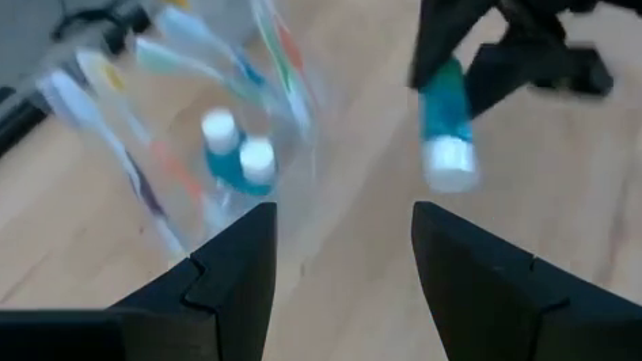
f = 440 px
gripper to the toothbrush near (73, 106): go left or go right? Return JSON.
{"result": "left"}
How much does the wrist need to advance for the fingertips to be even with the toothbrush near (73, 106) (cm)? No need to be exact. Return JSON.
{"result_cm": 12}
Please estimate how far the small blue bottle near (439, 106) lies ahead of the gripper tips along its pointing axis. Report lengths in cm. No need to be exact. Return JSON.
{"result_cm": 15}
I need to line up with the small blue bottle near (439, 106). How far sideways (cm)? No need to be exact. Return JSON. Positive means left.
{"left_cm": -7}
